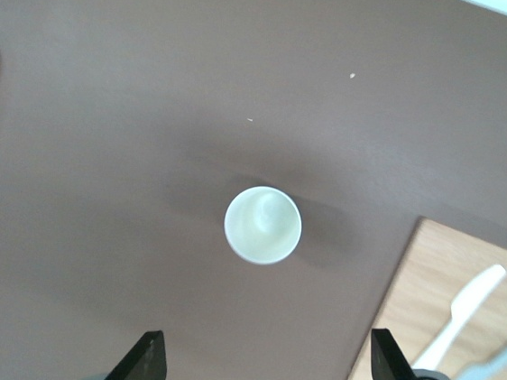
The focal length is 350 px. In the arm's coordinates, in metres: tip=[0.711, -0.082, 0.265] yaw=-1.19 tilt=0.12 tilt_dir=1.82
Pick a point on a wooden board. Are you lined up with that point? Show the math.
Wooden board: at (444, 256)
Where the gripper would land: (305, 236)
Error right in the picture ≈ 0.158 m
Error up in the picture ≈ -0.020 m
Picture right, in the arm's axes = (cos(yaw), sin(yaw)) = (cos(-1.19), sin(-1.19)) = (0.372, -0.928)
Picture up, in the arm's axes = (-sin(yaw), cos(yaw)) = (0.928, 0.372)
Move = error right × picture right + error up × picture up = 0.158 × (0.372, -0.928) + (-0.020) × (0.928, 0.372) = (0.040, -0.154) m
Goal = tip + move = (0.711, -0.082) + (0.040, -0.154) = (0.751, -0.236) m
Length of the move = √(0.040² + (-0.154)²) = 0.159 m
Lined up (within 0.02 m)? 0.159 ≥ 0.02, so no
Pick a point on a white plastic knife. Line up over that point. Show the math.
White plastic knife: at (475, 291)
Where the gripper would land: (305, 236)
Error right in the picture ≈ 0.193 m
Error up in the picture ≈ -0.060 m
Picture right, in the arm's axes = (cos(yaw), sin(yaw)) = (cos(-1.19), sin(-1.19)) = (0.372, -0.928)
Picture up, in the arm's axes = (-sin(yaw), cos(yaw)) = (0.928, 0.372)
Move = error right × picture right + error up × picture up = 0.193 × (0.372, -0.928) + (-0.060) × (0.928, 0.372) = (0.016, -0.201) m
Goal = tip + move = (0.711, -0.082) + (0.016, -0.201) = (0.727, -0.283) m
Length of the move = √(0.016² + (-0.201)²) = 0.202 m
Lined up before the move (within 0.02 m)? 0.202 ≥ 0.02, so no
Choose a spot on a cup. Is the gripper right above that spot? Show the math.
Cup: at (263, 227)
Where the gripper would land: (305, 236)
Error right in the picture ≈ -0.046 m
Error up in the picture ≈ 0.013 m
Picture right, in the arm's axes = (cos(yaw), sin(yaw)) = (cos(-1.19), sin(-1.19)) = (0.372, -0.928)
Picture up, in the arm's axes = (-sin(yaw), cos(yaw)) = (0.928, 0.372)
Move = error right × picture right + error up × picture up = -0.046 × (0.372, -0.928) + 0.013 × (0.928, 0.372) = (-0.005, 0.048) m
Goal = tip + move = (0.711, -0.082) + (-0.005, 0.048) = (0.706, -0.034) m
Length of the move = √((-0.005)² + 0.048²) = 0.048 m
Lined up (within 0.02 m)? 0.048 ≥ 0.02, so no
